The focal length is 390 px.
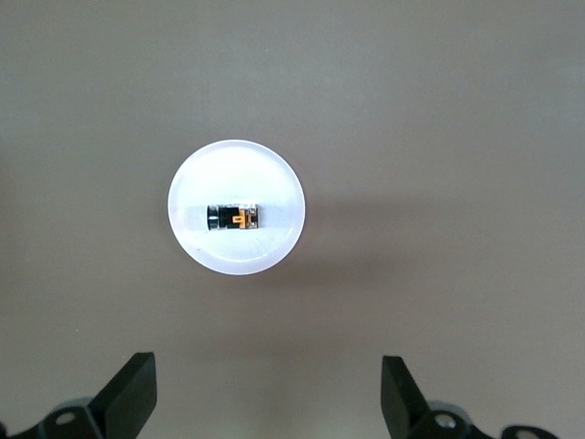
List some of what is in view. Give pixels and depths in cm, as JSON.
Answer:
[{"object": "switch", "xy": [232, 218], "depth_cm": 50.8}]

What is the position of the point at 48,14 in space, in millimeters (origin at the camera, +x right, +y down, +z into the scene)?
(-308, -259, 490)

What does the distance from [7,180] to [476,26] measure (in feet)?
2.168

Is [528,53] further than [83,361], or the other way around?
[83,361]

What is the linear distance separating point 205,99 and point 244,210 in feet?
0.509

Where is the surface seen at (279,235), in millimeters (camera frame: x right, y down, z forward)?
(-18, 23, 544)

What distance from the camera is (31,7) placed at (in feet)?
1.603

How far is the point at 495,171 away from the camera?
0.529m

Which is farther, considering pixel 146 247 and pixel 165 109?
pixel 146 247

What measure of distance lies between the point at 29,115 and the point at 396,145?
49.3cm

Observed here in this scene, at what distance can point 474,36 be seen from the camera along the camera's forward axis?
495 millimetres

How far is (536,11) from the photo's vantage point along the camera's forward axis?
0.488 metres

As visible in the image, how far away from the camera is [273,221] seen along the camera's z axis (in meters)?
0.542

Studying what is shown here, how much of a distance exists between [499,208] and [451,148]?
112mm

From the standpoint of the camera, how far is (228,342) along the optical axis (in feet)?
1.912

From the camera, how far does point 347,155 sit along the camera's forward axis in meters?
0.526

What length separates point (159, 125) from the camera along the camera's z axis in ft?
1.701

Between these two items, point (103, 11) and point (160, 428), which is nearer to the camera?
point (103, 11)
